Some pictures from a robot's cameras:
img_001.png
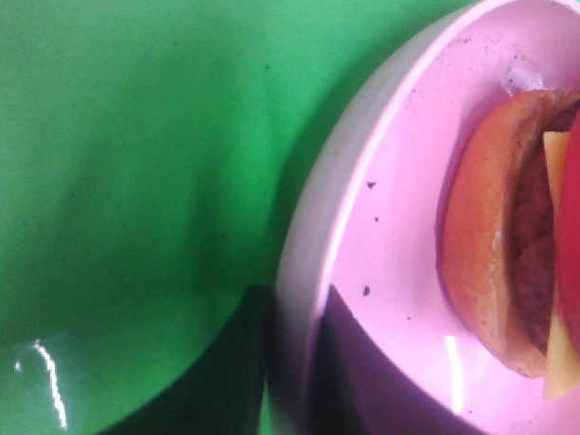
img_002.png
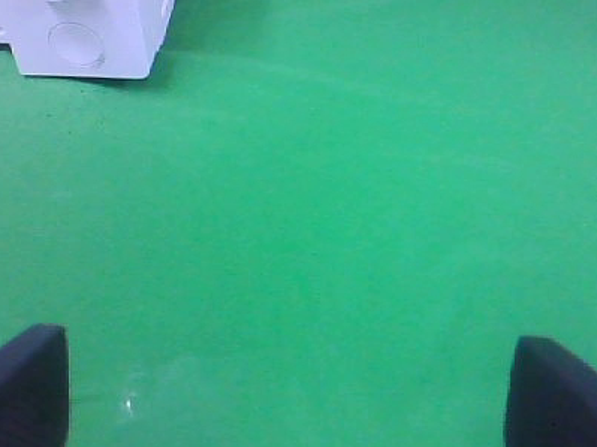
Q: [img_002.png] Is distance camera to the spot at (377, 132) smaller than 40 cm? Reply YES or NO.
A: NO
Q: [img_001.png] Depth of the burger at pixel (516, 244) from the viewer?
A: Looking through the camera, the burger at pixel (516, 244) is about 15.2 cm away.
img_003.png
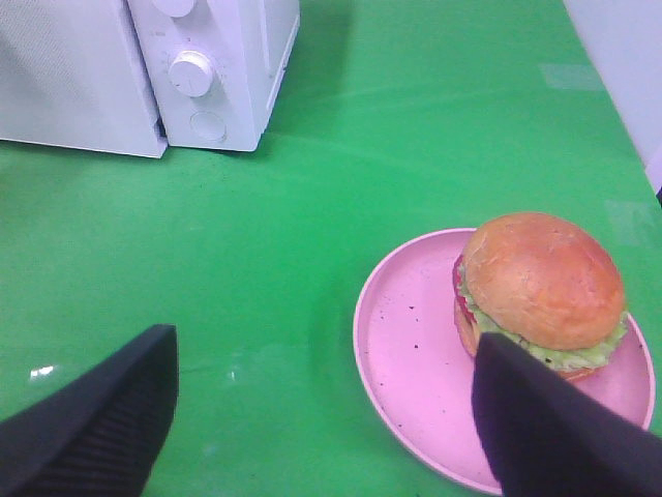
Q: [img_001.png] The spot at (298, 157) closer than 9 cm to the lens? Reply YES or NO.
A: NO
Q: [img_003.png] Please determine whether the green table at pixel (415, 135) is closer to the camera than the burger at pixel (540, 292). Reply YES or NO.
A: NO
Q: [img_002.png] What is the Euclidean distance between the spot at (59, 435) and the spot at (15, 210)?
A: The 3D distance between the spot at (59, 435) and the spot at (15, 210) comes to 37.8 cm.
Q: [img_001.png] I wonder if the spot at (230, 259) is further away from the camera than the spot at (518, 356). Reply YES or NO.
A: NO
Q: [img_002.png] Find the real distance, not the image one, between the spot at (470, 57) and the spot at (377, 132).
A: The actual distance between the spot at (470, 57) and the spot at (377, 132) is close to 11.2 cm.
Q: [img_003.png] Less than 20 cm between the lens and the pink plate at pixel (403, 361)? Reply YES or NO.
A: NO
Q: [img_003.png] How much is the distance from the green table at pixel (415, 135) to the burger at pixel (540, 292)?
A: The straight-line distance between the green table at pixel (415, 135) and the burger at pixel (540, 292) is 27.8 cm.
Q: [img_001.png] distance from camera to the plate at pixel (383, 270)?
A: The distance between the camera and the plate at pixel (383, 270) comes out to 14.8 cm.
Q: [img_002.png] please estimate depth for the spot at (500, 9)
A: The depth of the spot at (500, 9) is 60.5 cm.
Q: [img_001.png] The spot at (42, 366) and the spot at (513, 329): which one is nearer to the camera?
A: The nearer to the camera, of the spot at (42, 366) and the spot at (513, 329), is the spot at (42, 366).
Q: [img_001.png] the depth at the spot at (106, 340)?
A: The depth of the spot at (106, 340) is 11.7 cm.
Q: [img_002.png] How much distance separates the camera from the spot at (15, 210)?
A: The camera sees the spot at (15, 210) at a depth of 46.6 cm.
